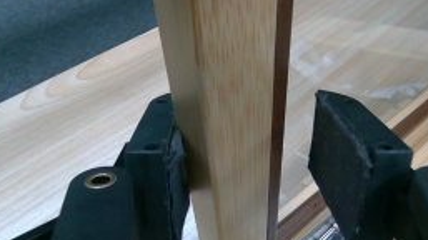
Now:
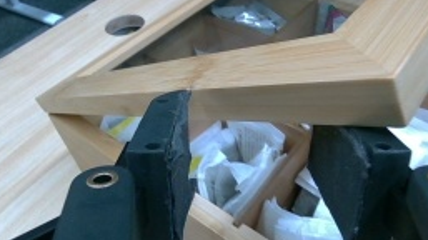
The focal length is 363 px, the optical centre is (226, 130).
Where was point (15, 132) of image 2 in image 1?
hidden
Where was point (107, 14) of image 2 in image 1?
hidden
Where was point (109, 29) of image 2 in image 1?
hidden
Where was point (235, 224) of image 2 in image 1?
out of view
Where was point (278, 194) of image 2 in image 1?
out of view
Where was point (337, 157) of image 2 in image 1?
on the gripper
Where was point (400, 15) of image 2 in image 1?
out of view
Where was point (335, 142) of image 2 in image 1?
on the gripper
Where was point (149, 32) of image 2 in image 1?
hidden
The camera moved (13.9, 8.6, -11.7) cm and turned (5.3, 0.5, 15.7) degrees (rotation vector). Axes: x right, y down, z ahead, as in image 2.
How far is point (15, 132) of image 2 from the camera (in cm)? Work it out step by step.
Same point in image 1: hidden, so can't triangulate
Depth ≈ 33.4 cm
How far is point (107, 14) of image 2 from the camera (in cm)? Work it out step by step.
Same point in image 1: hidden, so can't triangulate
Depth ≈ 47.5 cm
